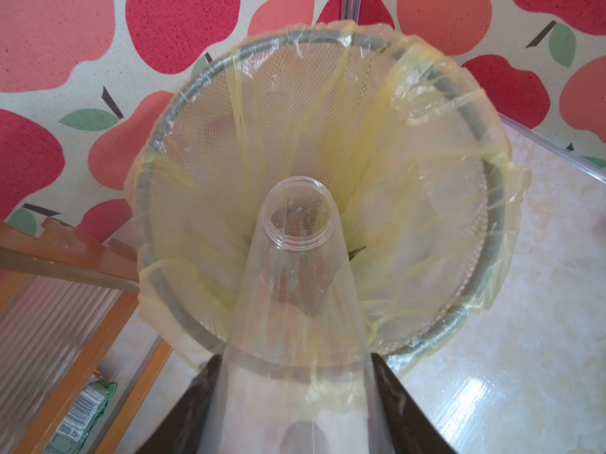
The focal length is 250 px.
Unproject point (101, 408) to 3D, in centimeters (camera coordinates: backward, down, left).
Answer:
(-32.5, 22.1, 26.3)

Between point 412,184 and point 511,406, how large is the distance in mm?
350

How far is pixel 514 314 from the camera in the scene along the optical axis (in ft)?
1.243

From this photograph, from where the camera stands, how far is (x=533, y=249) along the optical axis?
1.337ft

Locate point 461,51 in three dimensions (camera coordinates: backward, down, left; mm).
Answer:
(-512, -330, -315)

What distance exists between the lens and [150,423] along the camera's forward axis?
351mm

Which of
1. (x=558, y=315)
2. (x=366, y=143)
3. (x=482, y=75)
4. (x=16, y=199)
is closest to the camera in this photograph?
(x=366, y=143)

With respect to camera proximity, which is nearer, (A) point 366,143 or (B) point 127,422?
(A) point 366,143

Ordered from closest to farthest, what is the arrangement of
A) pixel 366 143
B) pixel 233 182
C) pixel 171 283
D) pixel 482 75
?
pixel 171 283 < pixel 366 143 < pixel 233 182 < pixel 482 75

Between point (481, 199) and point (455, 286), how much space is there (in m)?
0.052

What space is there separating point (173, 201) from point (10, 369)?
0.388m

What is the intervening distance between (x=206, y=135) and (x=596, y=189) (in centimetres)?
60.7

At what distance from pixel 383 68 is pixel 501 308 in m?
0.372

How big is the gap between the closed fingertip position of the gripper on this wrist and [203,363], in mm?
65

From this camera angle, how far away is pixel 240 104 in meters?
0.221

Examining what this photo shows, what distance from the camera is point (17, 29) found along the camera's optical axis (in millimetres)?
247

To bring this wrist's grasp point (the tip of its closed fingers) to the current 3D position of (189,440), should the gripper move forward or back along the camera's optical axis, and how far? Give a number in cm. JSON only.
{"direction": "back", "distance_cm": 3.3}

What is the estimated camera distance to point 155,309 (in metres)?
0.141

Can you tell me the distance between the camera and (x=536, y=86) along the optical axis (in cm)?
47.2

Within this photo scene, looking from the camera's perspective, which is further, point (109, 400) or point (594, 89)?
point (594, 89)

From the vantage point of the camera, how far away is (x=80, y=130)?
340 millimetres

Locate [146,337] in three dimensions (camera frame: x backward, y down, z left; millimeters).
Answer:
(-387, 160, 242)

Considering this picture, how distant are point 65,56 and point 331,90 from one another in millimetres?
320

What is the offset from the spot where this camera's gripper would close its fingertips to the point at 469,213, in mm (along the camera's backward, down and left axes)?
(-60, -57, -103)

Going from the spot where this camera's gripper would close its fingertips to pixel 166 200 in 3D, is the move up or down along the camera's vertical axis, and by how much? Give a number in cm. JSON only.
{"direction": "up", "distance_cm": 6.7}

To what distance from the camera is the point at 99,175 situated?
0.395 meters

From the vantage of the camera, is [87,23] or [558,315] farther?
[558,315]
